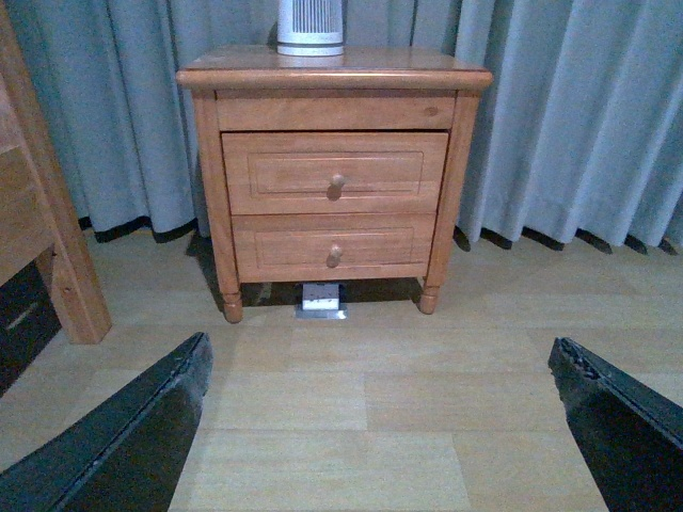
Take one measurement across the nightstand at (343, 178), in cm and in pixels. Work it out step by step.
Actual size: about 43.8 cm
Edges: (204, 185), (463, 173)
Size in the image = sqrt((463 - 204)^2 + (185 - 173)^2) = 259 px
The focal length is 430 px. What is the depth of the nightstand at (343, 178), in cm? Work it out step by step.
Distance from the camera = focal length * actual size / size in the image = 430 * 43.8 / 259 = 72.7 cm
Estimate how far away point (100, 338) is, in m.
0.828
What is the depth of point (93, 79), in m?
0.893
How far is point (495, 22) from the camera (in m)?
0.880
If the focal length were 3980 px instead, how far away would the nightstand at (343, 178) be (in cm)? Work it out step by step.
Distance from the camera = focal length * actual size / size in the image = 3980 * 43.8 / 259 = 673.1 cm
